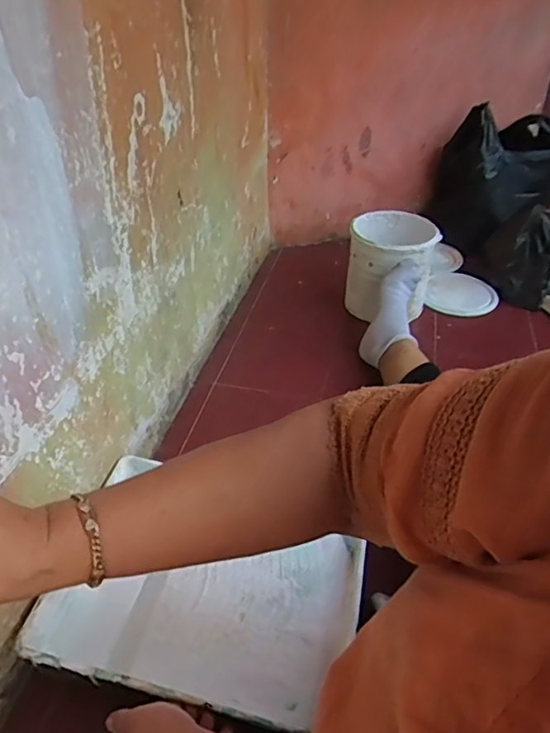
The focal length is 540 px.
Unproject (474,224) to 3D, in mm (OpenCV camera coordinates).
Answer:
(550, -393, 1492)

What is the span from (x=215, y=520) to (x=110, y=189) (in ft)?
1.535

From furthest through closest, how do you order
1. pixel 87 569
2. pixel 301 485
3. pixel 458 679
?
pixel 301 485, pixel 87 569, pixel 458 679

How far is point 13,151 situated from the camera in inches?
18.65

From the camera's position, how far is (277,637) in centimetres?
62.7

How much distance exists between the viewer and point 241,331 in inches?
44.57

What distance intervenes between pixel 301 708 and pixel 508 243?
103.6 centimetres

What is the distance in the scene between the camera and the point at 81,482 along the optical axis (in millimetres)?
673

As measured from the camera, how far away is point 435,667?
0.288 m

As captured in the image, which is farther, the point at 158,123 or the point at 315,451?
the point at 158,123

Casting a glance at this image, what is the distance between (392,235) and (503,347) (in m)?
0.342

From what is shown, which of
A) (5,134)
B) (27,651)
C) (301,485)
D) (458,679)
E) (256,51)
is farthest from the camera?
(256,51)

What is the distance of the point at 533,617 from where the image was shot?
24.3 cm

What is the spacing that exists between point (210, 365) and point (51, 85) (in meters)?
0.634

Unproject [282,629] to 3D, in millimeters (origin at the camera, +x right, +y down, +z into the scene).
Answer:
(9, 308, 634)

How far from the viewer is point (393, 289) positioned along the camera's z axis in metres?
1.028

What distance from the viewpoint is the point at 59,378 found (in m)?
0.597

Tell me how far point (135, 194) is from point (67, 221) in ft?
0.528

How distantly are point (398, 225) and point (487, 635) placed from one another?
3.399 feet

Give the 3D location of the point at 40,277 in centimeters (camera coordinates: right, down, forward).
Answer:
(-23.4, -8.8, 53.8)

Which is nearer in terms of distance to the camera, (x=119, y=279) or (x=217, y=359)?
(x=119, y=279)

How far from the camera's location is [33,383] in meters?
0.555

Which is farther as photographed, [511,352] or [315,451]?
[511,352]
